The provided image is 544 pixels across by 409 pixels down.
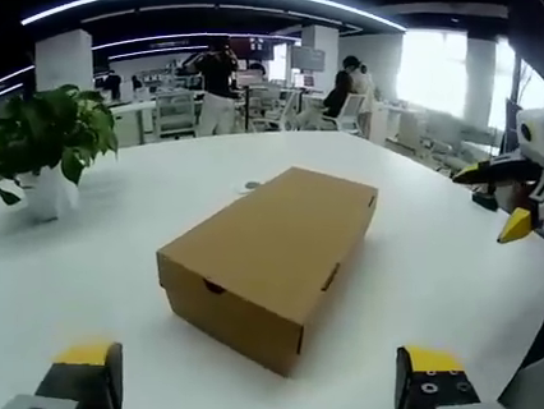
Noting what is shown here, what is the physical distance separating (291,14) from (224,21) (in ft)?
5.242

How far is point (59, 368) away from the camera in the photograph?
0.059 meters

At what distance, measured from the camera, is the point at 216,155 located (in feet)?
2.769

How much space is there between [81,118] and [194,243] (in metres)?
0.435

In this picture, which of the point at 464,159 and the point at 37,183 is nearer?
the point at 37,183

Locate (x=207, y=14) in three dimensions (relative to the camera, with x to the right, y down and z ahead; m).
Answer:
(-1.307, -4.087, 4.587)

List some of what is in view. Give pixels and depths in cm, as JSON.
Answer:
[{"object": "potted plant", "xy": [46, 143], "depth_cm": 36.6}, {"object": "closed cardboard shoe box", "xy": [271, 260], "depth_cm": 24.0}]

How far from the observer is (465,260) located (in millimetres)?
390

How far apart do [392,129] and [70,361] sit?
494.6 cm

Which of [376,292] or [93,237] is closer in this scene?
[376,292]

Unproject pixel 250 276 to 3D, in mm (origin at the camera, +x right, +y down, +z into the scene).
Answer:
(-17, 60, 218)

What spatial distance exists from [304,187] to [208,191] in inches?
11.00

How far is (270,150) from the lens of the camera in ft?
3.015

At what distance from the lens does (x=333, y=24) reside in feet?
16.291

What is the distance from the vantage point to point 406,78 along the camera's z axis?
4252 millimetres

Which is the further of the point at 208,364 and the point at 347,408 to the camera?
the point at 208,364

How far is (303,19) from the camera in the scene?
490.9 centimetres

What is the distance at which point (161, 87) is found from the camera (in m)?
5.487
